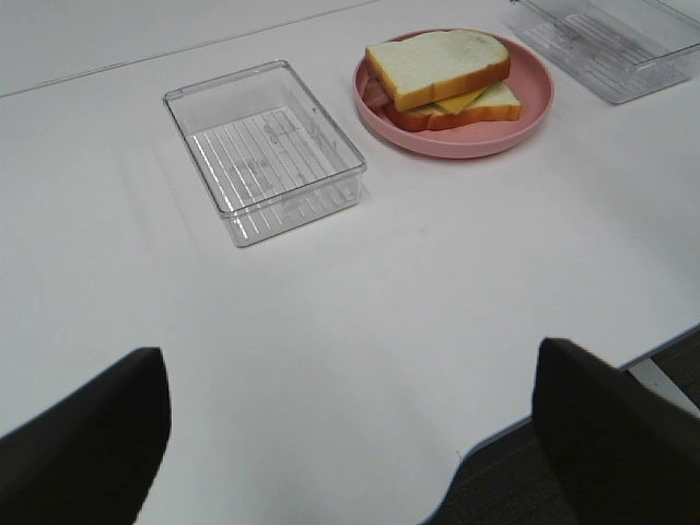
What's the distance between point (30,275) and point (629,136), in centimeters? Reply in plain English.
The segment joining point (30,275) and point (629,136) has a length of 57.6 centimeters.
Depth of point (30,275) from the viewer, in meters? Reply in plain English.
The estimated depth of point (30,275) from the camera is 0.451 meters.
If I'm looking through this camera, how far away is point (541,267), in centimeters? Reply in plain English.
Point (541,267) is at a depth of 44.8 centimeters.
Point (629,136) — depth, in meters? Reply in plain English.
From the viewpoint of this photo, point (629,136) is 0.556 meters away.
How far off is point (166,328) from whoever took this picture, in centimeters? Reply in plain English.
In this image, the depth of point (166,328) is roughly 41.5 centimeters.
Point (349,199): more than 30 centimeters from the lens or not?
yep
